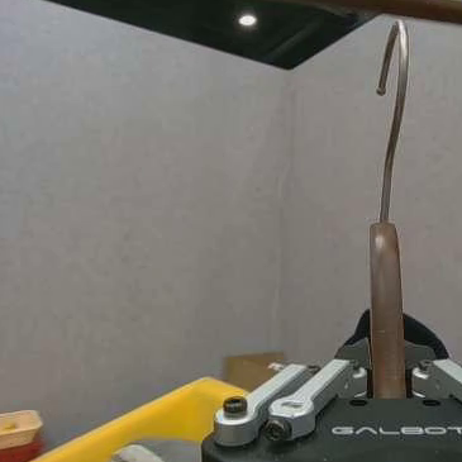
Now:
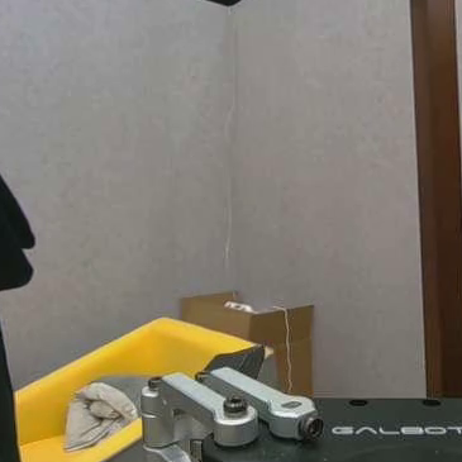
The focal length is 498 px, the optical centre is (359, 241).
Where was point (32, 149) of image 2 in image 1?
[93, 204]
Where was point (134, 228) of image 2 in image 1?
[184, 284]
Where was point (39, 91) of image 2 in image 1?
[105, 149]
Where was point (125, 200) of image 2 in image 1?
[177, 255]
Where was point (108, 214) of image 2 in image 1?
[159, 269]
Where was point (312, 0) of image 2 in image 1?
[370, 63]
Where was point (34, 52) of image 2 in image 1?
[104, 113]
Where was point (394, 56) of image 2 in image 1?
[454, 117]
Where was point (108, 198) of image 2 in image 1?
[161, 252]
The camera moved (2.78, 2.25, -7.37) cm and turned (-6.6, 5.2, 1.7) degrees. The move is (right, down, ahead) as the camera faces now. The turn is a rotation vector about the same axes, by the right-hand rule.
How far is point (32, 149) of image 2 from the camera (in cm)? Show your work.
Match in image 1: (93, 204)
Lens distortion: too large to triangulate
Depth ≈ 188.4 cm
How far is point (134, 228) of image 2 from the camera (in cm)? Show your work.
Match in image 1: (184, 284)
Lens distortion: small
With the camera's turn undone = (184, 284) rotated by (6.6, -5.2, -1.7) degrees = (133, 233)
Parallax in y = 233 − 228 = 5 px, too small to triangulate
Depth ≈ 214.1 cm
